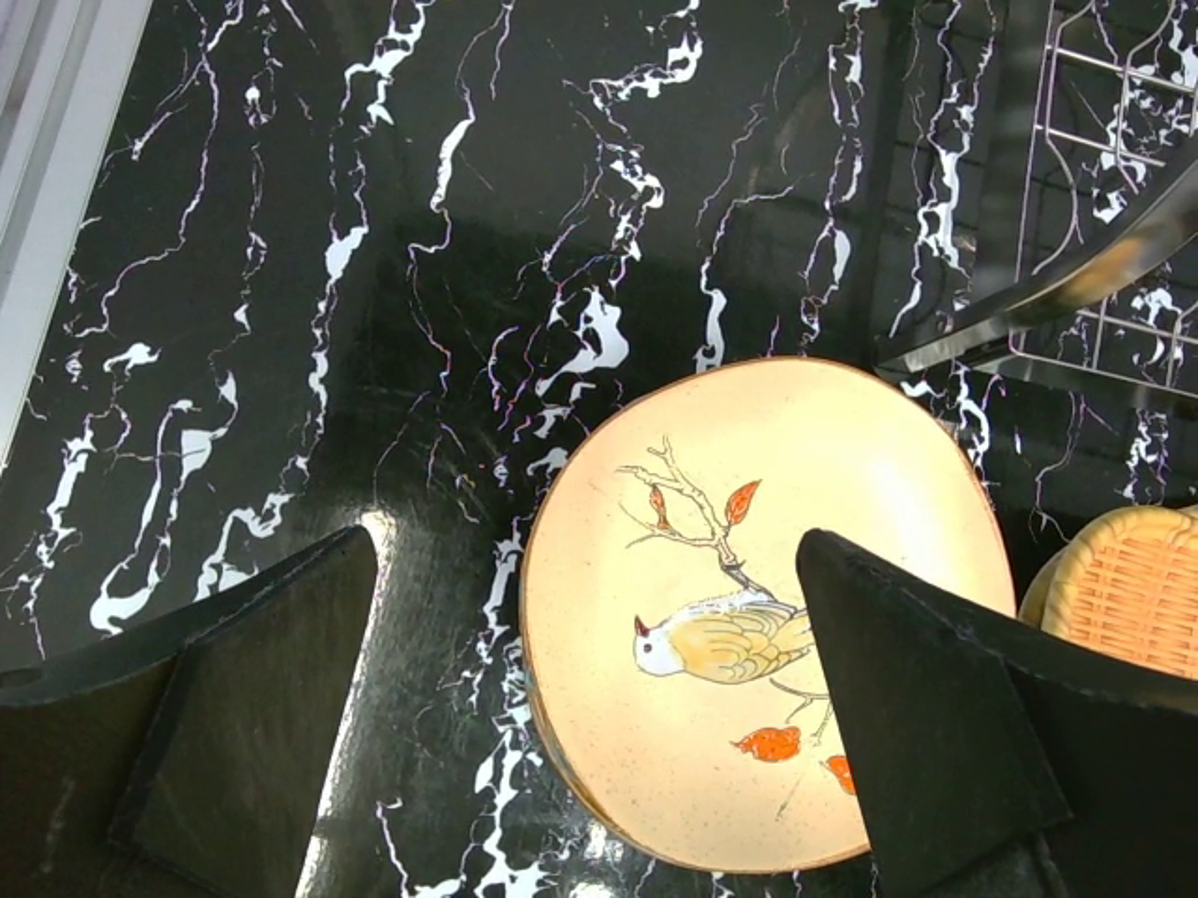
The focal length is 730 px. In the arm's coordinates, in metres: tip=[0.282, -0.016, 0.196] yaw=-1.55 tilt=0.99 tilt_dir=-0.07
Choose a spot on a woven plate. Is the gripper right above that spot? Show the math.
Woven plate: at (1125, 584)
Going straight down, the gripper lands at: (549, 545)
Offset right in the picture: about 0.271 m
Offset up in the picture: about -0.016 m
Picture right, in the arm's axes = (cos(yaw), sin(yaw)) = (cos(-1.55), sin(-1.55)) = (0.021, -1.000)
Picture up, in the arm's axes = (-sin(yaw), cos(yaw)) = (1.000, 0.021)
Move = offset right * picture right + offset up * picture up = 0.271 * (0.021, -1.000) + (-0.016) * (1.000, 0.021) = (-0.010, -0.271) m
New position = tip + move = (0.282, -0.016) + (-0.010, -0.271) = (0.272, -0.287) m
Distance to move = sqrt((-0.010)^2 + (-0.271)^2) = 0.271 m
Lined up (within 0.02 m)? 0.271 >= 0.02, so no
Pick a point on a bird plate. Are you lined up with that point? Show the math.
Bird plate: at (684, 719)
Going straight down, the gripper lands at: (549, 545)
Offset right in the picture: about 0.058 m
Offset up in the picture: about -0.069 m
Picture right, in the arm's axes = (cos(yaw), sin(yaw)) = (cos(-1.55), sin(-1.55)) = (0.021, -1.000)
Picture up, in the arm's axes = (-sin(yaw), cos(yaw)) = (1.000, 0.021)
Move = offset right * picture right + offset up * picture up = 0.058 * (0.021, -1.000) + (-0.069) * (1.000, 0.021) = (-0.068, -0.059) m
New position = tip + move = (0.282, -0.016) + (-0.068, -0.059) = (0.214, -0.075) m
Distance to move = sqrt((-0.068)^2 + (-0.059)^2) = 0.090 m
Lined up (within 0.02 m)? 0.090 >= 0.02, so no
